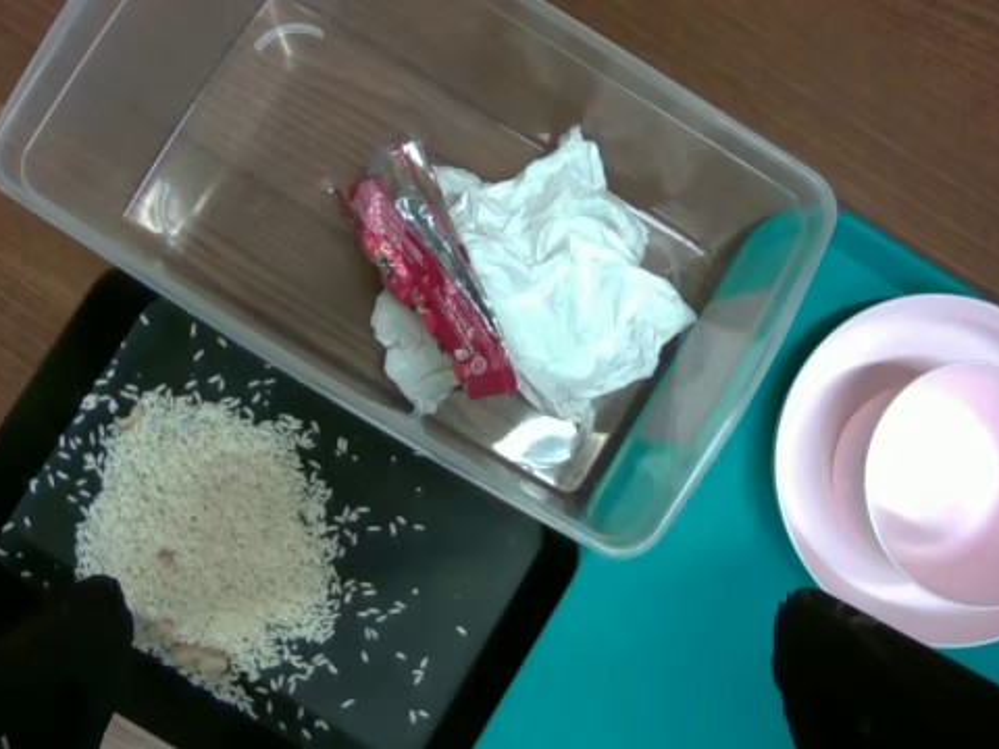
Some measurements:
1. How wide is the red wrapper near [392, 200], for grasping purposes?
Around 4.0 centimeters, I'd say.
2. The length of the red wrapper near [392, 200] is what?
Looks like 12.4 centimeters.
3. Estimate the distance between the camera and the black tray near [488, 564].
Roughly 36.2 centimeters.
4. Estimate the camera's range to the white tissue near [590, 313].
Somewhere near 34.8 centimeters.
